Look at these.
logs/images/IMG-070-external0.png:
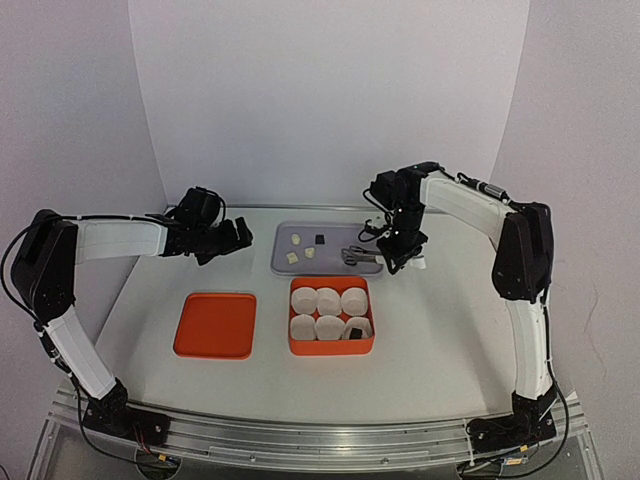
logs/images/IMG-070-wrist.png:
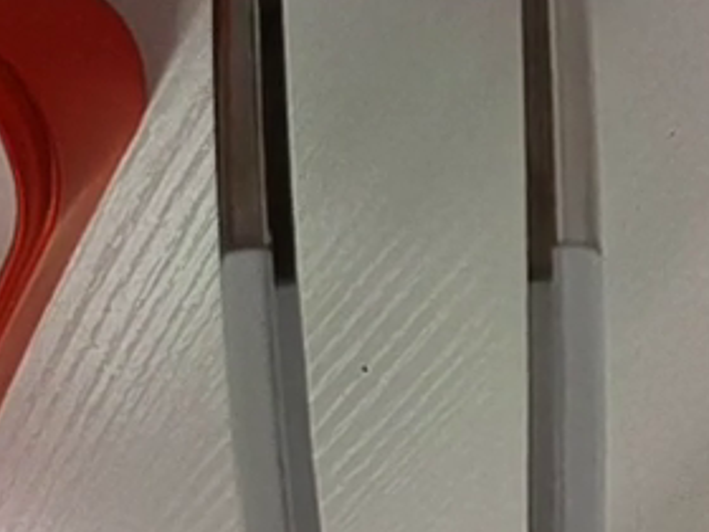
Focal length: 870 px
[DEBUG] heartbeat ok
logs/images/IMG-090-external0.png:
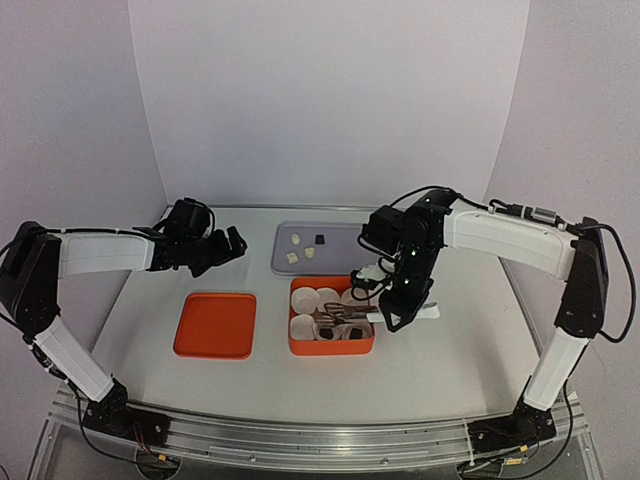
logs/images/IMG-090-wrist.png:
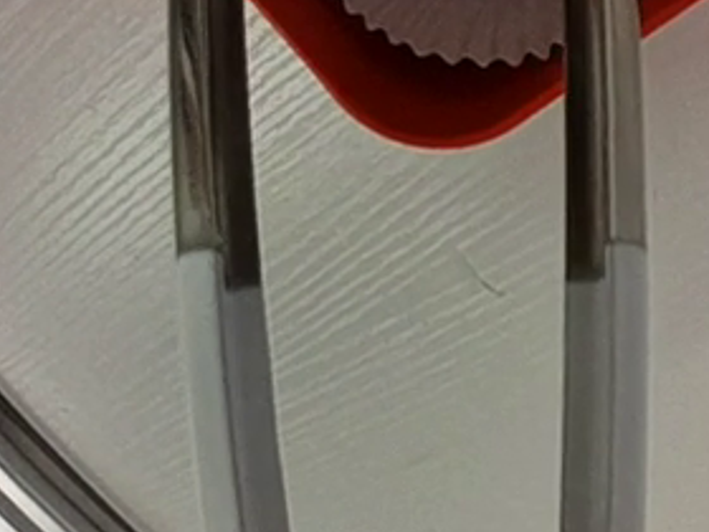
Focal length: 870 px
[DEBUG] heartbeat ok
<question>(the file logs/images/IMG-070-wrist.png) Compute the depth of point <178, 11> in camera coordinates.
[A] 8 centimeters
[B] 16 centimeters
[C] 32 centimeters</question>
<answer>B</answer>
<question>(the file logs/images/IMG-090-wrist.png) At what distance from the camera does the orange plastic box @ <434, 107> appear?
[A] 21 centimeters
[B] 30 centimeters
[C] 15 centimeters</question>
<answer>C</answer>
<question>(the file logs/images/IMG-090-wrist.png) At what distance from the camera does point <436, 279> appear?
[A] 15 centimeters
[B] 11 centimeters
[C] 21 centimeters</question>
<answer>C</answer>
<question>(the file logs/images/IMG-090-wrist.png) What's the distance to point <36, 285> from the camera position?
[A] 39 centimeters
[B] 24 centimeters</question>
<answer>B</answer>
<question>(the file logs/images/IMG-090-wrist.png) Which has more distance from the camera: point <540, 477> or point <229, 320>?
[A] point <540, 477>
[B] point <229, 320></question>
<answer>A</answer>
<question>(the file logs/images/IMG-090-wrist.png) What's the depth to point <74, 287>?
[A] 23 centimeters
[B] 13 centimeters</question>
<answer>A</answer>
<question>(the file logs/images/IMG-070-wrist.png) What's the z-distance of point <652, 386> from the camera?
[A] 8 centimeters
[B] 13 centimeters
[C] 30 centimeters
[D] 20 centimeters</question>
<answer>D</answer>
